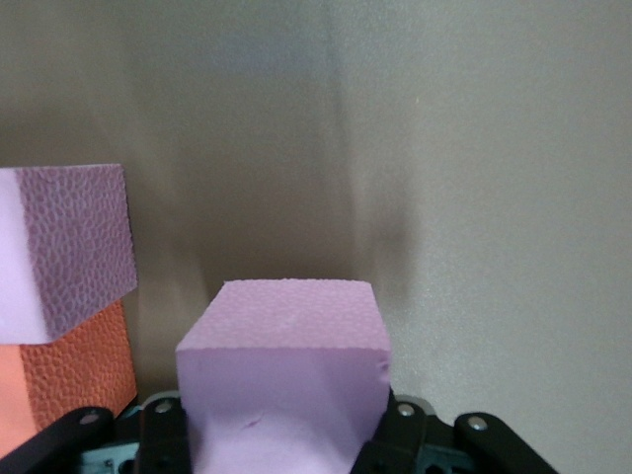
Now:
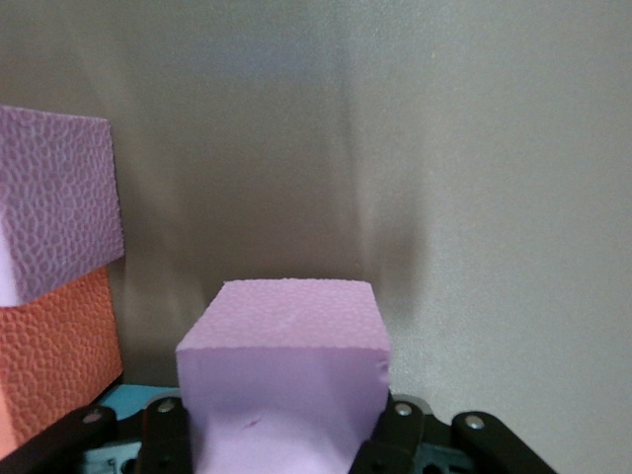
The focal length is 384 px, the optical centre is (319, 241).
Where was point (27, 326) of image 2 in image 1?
[53, 358]
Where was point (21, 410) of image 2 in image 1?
hidden
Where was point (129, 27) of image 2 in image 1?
[140, 80]
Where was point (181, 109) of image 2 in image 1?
[187, 152]
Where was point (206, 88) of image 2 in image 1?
[211, 133]
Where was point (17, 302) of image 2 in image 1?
[46, 340]
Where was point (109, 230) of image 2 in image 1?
[123, 265]
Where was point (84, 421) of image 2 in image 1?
on the gripper
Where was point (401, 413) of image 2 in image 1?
on the gripper
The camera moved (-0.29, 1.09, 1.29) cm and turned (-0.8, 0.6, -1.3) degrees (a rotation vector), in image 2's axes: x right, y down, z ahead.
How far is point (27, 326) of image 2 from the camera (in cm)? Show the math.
Same point in image 1: (53, 358)
Lens distortion: small
Corrected for the turn = (53, 358) rotated by (0.8, -0.6, 1.3) degrees = (46, 347)
Parallax in y = 347 − 326 = 21 px
Pixels from centre = 347 − 241 = 106 px
Depth = (focal length × move down − pixels from centre × move ahead) / parallax = (384 × 1.09 − 106 × 1.29) / 21 = (418.56 − 136.74) / 21 = 281.82 / 21 = 13.4 cm
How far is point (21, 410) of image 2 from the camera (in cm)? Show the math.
Same point in image 1: hidden, so can't triangulate
Depth ≈ 13.0 cm
